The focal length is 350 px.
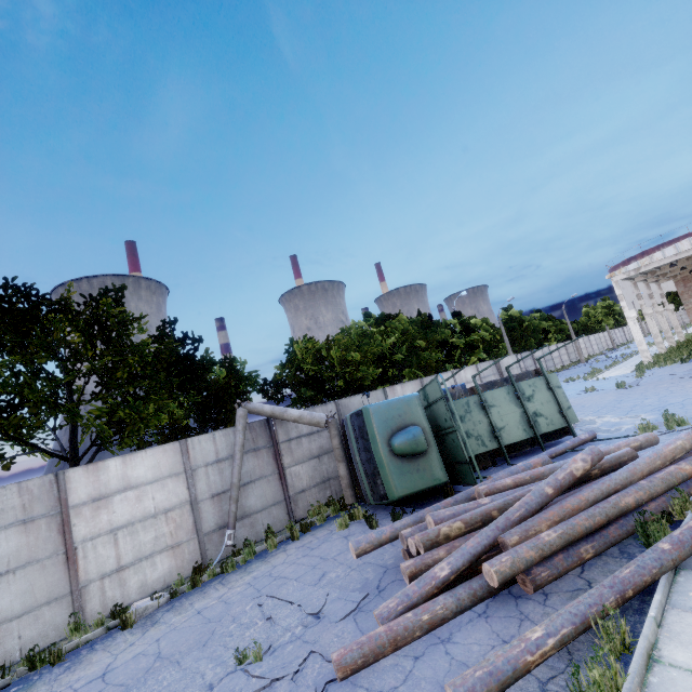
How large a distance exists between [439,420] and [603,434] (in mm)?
6899

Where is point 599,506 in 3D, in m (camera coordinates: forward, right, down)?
(6.22, 4.56, 2.89)

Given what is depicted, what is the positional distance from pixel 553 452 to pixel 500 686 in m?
8.71

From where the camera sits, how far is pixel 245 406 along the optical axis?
11.9 meters

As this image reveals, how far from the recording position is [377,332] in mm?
20312

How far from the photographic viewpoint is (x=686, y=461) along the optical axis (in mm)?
7117

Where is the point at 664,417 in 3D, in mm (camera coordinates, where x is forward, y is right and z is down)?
(11336, 10433, 2356)

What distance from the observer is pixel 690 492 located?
6.79m

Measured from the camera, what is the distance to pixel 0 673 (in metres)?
7.26

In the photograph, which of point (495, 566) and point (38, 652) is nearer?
point (495, 566)

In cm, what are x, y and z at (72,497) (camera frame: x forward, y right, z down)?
(878, -693, 386)

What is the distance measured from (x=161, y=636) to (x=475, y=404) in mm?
11029

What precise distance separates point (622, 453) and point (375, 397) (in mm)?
9183

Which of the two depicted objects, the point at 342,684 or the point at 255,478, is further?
the point at 255,478

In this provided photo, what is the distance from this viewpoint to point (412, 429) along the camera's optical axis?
33.1ft

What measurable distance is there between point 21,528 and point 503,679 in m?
10.3

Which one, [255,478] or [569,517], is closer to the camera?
[569,517]

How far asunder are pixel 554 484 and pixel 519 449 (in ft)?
21.8

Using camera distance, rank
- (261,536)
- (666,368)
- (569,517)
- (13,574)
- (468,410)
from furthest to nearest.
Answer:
(666,368)
(468,410)
(261,536)
(13,574)
(569,517)

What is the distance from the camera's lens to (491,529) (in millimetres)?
6137

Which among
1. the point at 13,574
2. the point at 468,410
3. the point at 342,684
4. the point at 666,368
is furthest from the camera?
the point at 666,368

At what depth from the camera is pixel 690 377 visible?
19.0 m

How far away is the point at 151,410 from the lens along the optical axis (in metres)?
12.4
